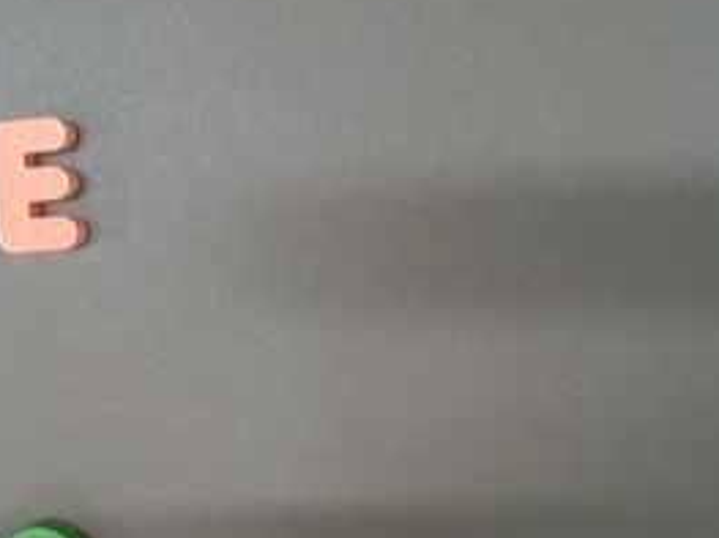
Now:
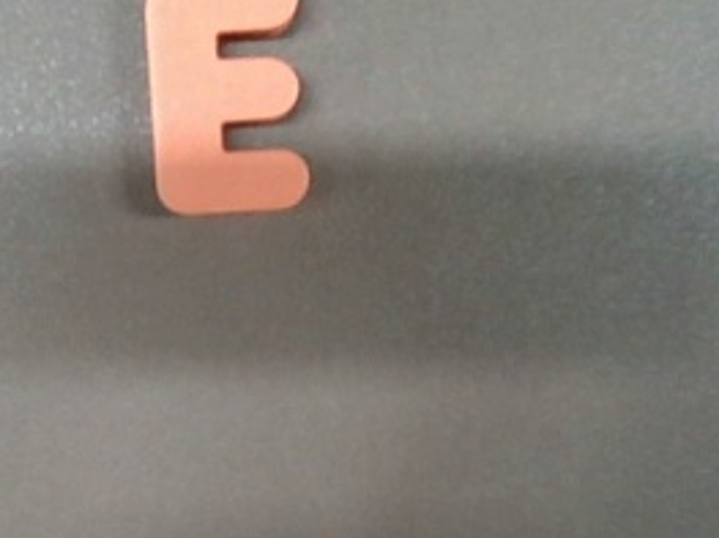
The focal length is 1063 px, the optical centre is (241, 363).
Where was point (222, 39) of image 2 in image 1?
[27, 156]
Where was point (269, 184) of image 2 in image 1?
[58, 234]
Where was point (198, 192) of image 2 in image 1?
[18, 240]
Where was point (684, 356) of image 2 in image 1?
[314, 333]
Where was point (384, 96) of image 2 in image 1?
[126, 184]
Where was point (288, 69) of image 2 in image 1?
[63, 172]
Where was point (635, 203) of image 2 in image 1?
[277, 243]
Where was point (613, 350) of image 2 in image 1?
[270, 330]
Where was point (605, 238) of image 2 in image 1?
[260, 264]
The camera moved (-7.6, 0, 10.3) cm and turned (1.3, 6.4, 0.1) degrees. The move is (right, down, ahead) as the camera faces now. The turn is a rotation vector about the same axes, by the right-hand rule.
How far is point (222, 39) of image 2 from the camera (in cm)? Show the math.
In image 1: (27, 156)
Lens distortion: small
Without the rotation = (27, 156) rotated by (-1.3, -6.4, -0.1) degrees = (-99, 176)
Shift in x = -99 − 222 = -321 px
Pixels from centre = -99 − 241 = -340 px
Depth = (focal length × move right − pixels from centre × move ahead) ÷ shift = (1063 × (-7.6) − (-340) × 10.3) ÷ (-321) = (-8078.8 − (-3502)) ÷ (-321) = -4576.8 ÷ (-321) = 14.3 cm
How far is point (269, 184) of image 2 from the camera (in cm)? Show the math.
In image 1: (58, 234)
Lens distortion: small
Without the rotation = (58, 234) rotated by (-1.3, -6.4, -0.1) degrees = (-67, 256)
Shift in x = -67 − 269 = -336 px
Pixels from centre = -67 − 241 = -308 px
Depth = (focal length × move right − pixels from centre × move ahead) ÷ shift = (1063 × (-7.6) − (-308) × 10.3) ÷ (-336) = (-8078.8 − (-3172.4)) ÷ (-336) = -4906.4 ÷ (-336) = 14.6 cm
